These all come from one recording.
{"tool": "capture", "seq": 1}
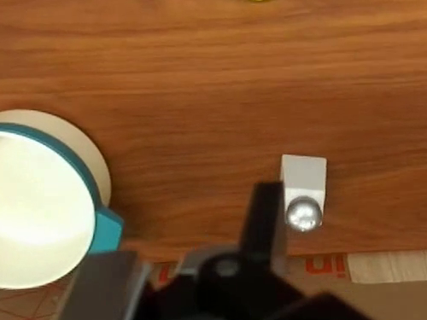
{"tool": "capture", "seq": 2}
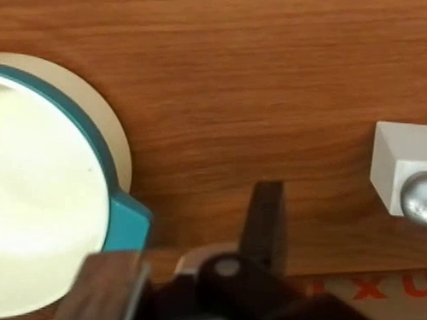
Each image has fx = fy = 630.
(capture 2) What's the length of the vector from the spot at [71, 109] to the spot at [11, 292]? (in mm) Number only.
107
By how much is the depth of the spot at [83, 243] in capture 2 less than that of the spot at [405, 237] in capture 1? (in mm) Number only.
150
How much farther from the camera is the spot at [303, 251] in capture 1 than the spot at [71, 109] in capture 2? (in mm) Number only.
222
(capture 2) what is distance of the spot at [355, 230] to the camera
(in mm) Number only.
355
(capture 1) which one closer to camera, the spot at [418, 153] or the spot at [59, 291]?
spot at [418, 153]
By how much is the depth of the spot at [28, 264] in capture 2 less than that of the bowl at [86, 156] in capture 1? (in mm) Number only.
119
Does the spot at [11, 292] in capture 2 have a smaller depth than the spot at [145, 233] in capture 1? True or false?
True
